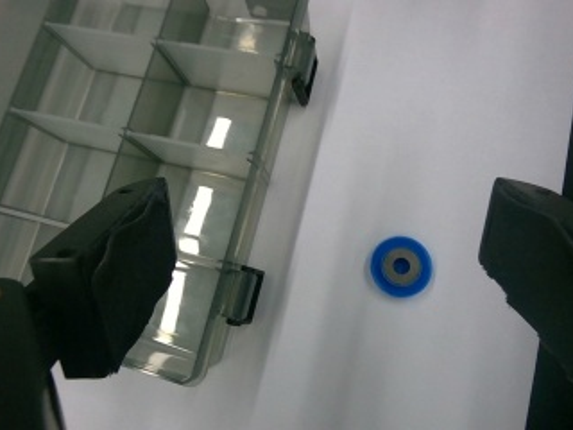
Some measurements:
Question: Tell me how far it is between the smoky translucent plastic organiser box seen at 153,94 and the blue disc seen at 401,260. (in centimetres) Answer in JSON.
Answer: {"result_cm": 15.1}

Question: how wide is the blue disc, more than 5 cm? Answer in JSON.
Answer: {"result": false}

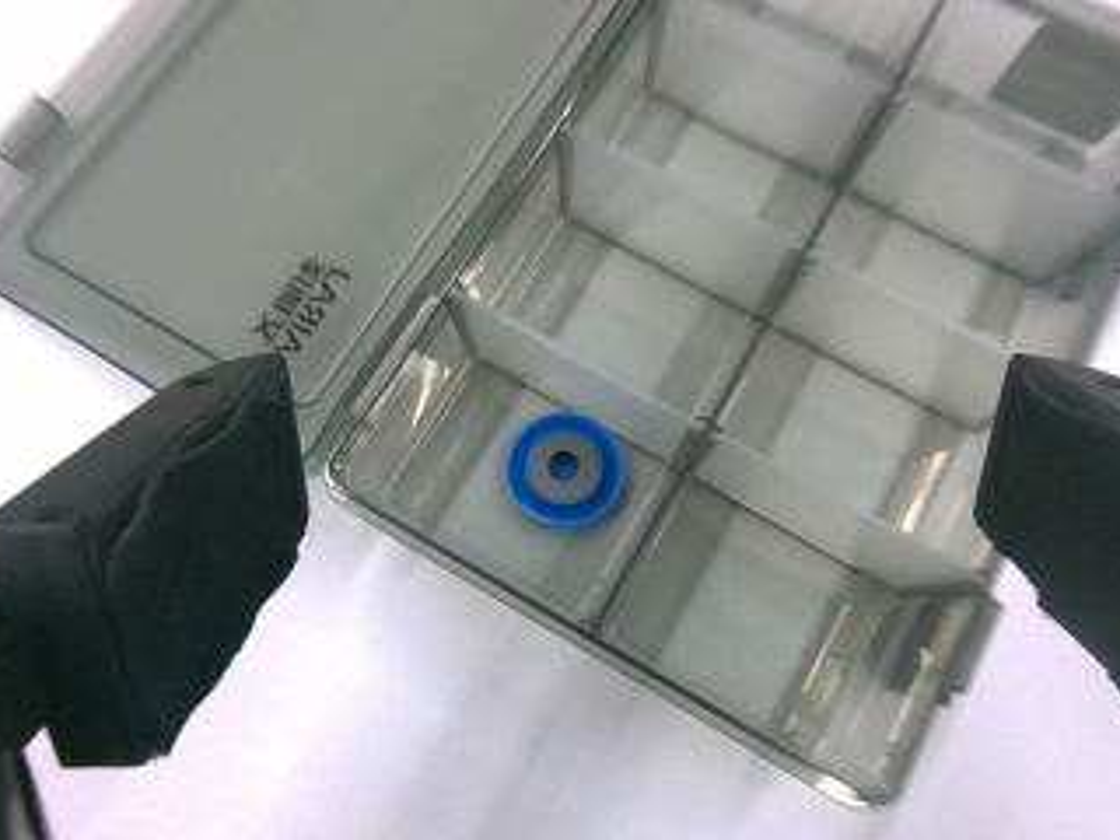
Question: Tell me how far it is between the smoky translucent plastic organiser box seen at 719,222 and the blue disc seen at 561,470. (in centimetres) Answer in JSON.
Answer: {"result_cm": 7.3}

